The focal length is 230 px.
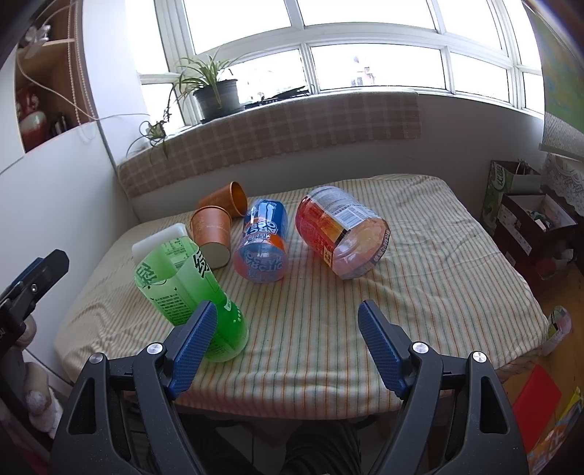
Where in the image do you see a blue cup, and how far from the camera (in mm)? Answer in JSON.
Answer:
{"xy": [263, 241], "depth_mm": 247}

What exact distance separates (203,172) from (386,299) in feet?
1.833

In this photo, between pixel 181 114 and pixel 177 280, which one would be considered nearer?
pixel 177 280

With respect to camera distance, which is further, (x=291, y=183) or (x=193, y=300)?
(x=291, y=183)

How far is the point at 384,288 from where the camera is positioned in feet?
0.735

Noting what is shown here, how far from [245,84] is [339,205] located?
1.247 m

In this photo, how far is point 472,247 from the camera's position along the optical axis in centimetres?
23.3

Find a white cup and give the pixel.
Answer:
(161, 241)

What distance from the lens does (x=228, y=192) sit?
0.394 metres

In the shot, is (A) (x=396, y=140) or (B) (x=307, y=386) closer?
(B) (x=307, y=386)

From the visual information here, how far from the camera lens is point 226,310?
0.183 metres

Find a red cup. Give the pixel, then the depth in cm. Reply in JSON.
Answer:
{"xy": [339, 234], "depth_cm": 21.3}

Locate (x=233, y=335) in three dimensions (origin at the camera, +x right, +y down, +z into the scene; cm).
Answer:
(-4.9, 8.3, 18.8)

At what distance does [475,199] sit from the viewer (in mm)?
546

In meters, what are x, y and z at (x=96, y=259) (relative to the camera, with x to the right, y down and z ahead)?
(-0.572, 0.050, 0.489)

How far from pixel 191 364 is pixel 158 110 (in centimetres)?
124.9

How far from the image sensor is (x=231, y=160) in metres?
0.554

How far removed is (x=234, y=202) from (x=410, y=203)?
324 mm

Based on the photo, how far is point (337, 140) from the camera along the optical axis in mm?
504

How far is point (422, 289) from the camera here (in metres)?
0.210
